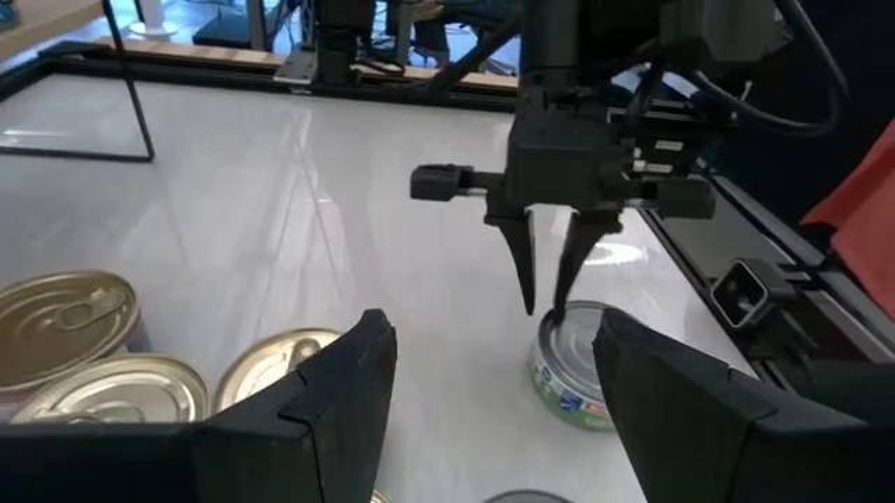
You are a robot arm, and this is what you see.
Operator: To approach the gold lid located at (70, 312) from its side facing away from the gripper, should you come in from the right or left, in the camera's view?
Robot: left
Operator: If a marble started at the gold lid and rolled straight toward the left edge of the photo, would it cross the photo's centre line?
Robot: no
